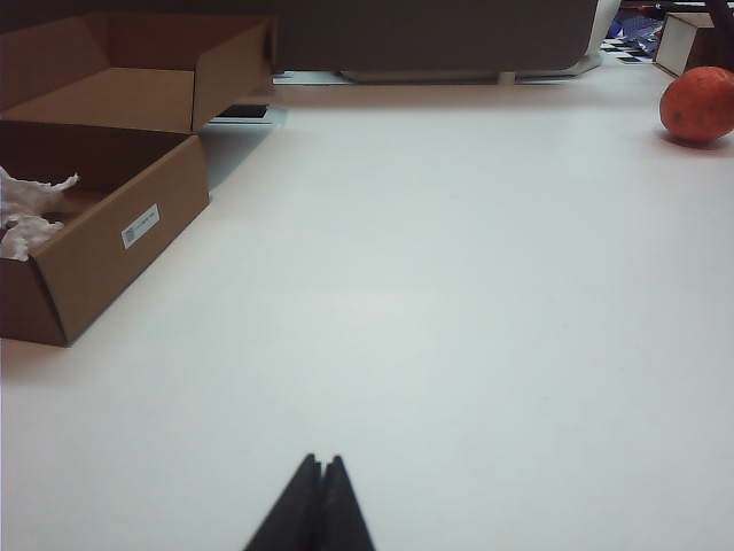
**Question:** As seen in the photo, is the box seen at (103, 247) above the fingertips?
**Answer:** Yes

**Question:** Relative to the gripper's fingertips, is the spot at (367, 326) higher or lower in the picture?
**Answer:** Higher

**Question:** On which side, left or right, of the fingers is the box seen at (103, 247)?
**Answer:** Left

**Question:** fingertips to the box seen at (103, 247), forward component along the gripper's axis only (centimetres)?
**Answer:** 21.7 centimetres

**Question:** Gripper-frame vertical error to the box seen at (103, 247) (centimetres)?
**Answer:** Down 7.2 centimetres

